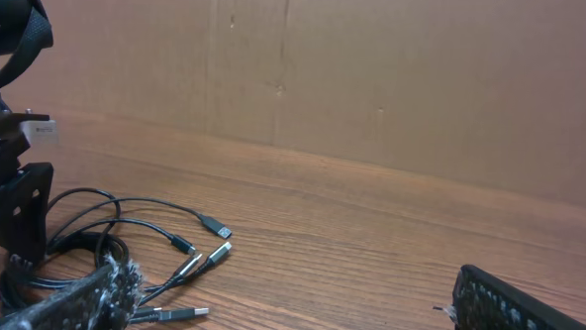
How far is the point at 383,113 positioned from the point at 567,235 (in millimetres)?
336

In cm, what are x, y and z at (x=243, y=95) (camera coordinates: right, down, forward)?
(-9.8, -13.6, 63.1)

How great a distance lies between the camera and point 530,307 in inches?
2.60

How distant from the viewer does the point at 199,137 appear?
0.658m

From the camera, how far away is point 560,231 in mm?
475

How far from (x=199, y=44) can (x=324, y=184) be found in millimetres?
357

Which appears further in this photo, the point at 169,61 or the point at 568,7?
the point at 169,61

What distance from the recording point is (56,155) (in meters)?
0.531

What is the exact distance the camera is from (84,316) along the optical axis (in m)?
0.072

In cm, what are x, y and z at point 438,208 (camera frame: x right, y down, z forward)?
(22.9, 6.8, 50.1)

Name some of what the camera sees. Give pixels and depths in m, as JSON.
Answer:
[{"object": "coil", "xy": [65, 253], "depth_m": 0.340}, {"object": "brown cardboard wall", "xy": [381, 75], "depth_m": 0.561}]

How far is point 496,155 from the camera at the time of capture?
1.864 feet

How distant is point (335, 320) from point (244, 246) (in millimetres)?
134

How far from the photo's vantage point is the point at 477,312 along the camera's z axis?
0.271ft

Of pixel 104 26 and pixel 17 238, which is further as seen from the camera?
pixel 104 26

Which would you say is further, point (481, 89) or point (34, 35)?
point (481, 89)

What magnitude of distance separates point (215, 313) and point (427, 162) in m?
0.469

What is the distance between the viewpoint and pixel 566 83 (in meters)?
0.502
